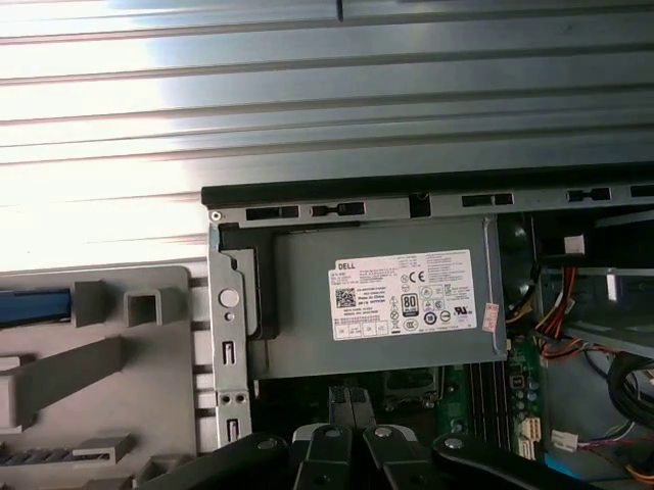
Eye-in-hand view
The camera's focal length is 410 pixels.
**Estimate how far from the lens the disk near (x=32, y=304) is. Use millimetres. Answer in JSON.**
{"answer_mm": 283}

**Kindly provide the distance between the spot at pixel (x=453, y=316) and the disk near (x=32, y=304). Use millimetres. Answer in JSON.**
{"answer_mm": 285}

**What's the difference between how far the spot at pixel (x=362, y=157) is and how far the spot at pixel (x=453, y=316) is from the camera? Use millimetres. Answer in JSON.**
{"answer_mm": 164}

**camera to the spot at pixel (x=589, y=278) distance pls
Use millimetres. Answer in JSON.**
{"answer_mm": 366}

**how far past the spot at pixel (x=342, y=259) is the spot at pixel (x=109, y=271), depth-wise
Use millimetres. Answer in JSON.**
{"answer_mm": 151}

